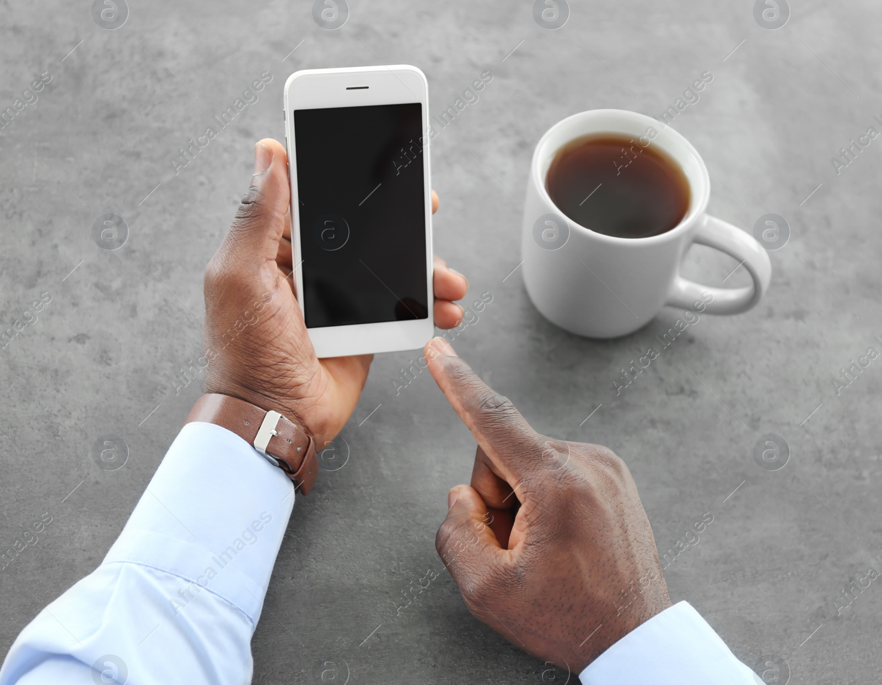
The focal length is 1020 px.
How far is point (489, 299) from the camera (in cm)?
55.2
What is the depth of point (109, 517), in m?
0.495
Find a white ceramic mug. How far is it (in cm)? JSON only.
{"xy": [625, 264], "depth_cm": 46.8}
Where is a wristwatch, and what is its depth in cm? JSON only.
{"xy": [263, 435], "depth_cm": 47.3}
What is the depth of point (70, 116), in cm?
59.1
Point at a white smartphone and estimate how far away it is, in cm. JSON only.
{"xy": [361, 208], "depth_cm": 48.8}
